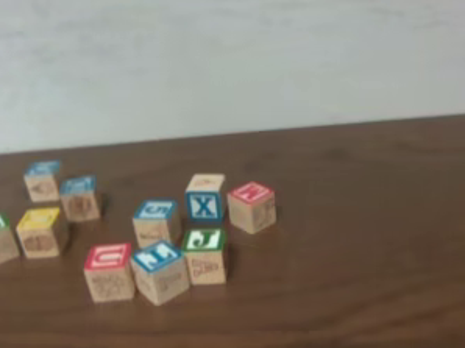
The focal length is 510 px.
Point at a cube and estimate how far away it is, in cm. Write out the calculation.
Position in the image: (156, 261)
Edge pixels: (147, 247), (172, 297)
Span in pixels = sqrt((172 - 147)^2 + (297 - 247)^2) = 56 px
Actual span ≈ 4.1 cm
Distance from the camera = focal length * actual span / span in pixels = 510 * 4.1 / 56 = 37.3 cm
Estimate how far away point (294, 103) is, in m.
0.609
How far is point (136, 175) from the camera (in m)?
0.543
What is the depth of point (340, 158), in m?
0.542
